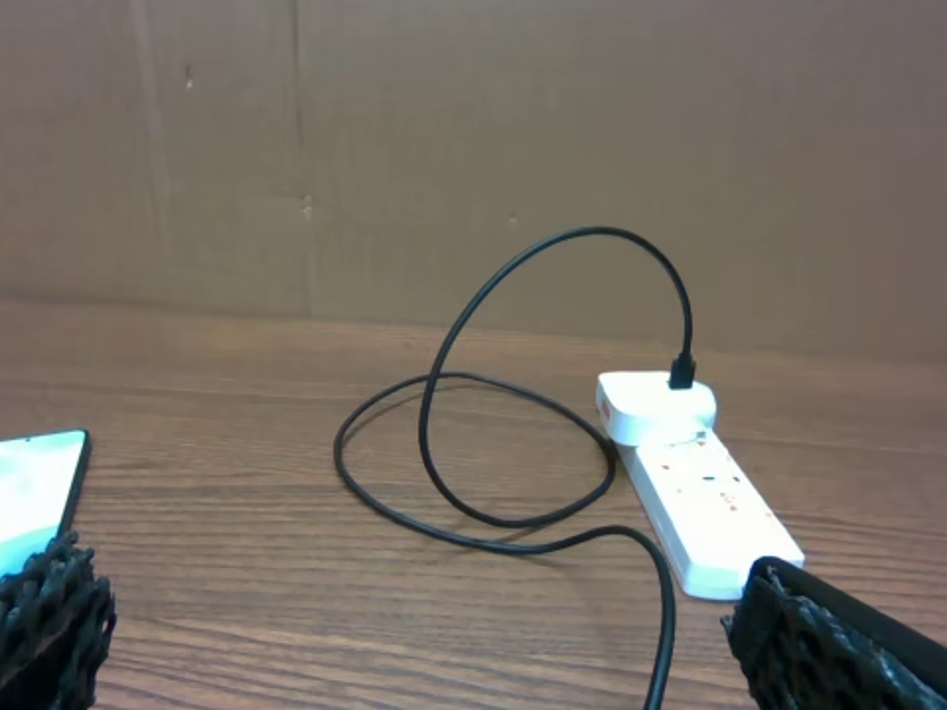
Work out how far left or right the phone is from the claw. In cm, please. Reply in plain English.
Best guess: 25 centimeters to the left.
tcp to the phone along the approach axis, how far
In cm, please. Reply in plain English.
I'd say 22 centimeters.
